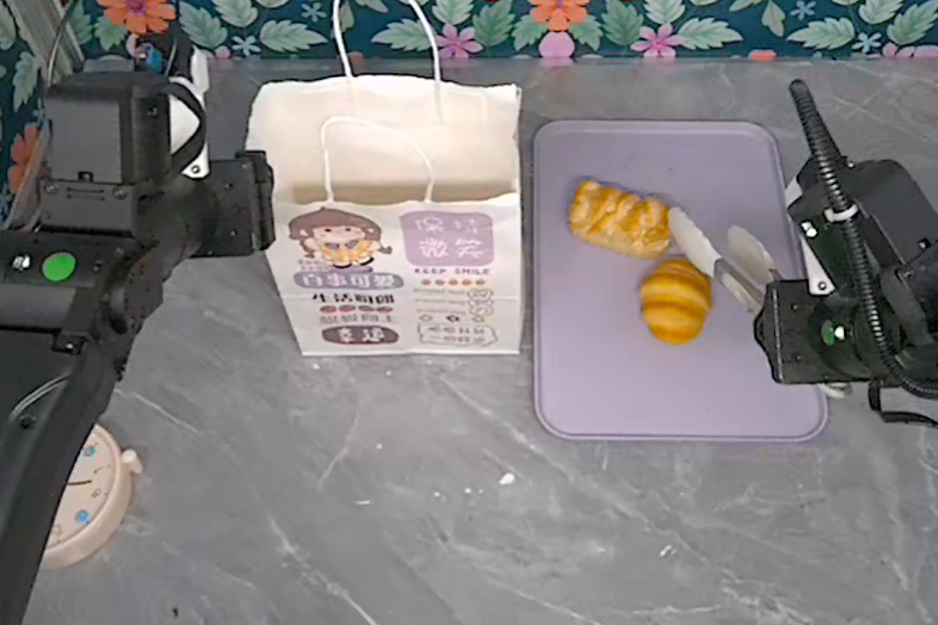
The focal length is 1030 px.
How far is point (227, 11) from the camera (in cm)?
121.1
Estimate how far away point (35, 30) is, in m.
1.201
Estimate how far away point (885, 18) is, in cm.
122.0
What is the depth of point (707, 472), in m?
0.919
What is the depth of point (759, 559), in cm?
87.6
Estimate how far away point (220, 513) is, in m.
0.903
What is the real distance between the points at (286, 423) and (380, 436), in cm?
8.9
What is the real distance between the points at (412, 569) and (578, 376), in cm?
22.7
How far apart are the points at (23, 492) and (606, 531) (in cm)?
55.4
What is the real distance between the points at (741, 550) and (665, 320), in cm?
21.3
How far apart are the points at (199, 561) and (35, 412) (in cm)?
47.6
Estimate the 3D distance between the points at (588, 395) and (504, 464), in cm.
9.9
